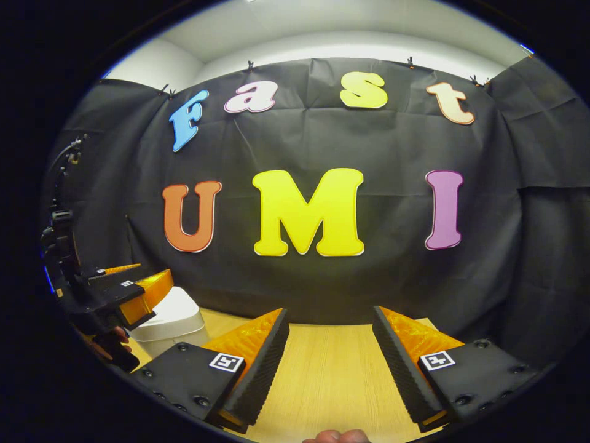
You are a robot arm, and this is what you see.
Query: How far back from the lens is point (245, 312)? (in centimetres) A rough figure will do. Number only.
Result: 70
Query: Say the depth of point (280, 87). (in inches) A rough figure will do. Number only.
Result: 26
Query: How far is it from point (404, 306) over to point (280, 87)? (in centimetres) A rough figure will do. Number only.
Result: 113
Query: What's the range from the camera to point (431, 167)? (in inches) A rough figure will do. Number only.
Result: 21
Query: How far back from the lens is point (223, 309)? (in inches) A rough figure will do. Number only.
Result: 28
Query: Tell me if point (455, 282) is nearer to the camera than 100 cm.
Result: yep
